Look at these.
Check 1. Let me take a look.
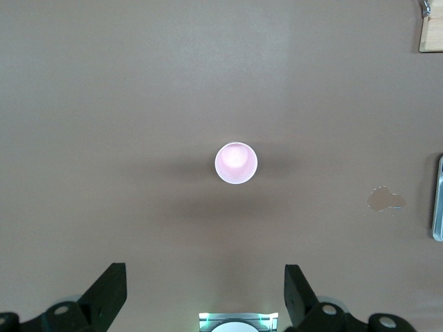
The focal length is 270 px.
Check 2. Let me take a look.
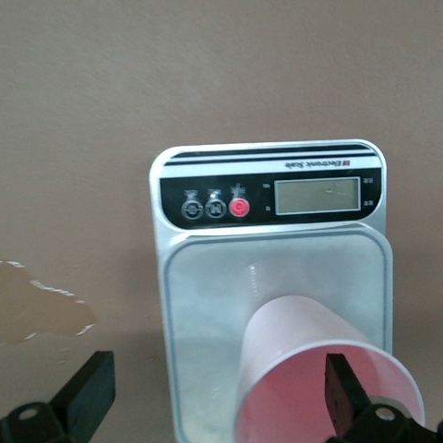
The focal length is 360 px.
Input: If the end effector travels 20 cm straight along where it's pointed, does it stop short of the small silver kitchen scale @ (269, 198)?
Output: No.
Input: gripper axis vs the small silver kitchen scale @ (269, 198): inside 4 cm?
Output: No.
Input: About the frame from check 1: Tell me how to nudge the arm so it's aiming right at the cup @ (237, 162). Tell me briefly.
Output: About 3.8 cm right and 4.0 cm up.
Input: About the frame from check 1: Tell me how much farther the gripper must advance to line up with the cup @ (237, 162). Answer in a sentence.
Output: It's 40.2 cm.
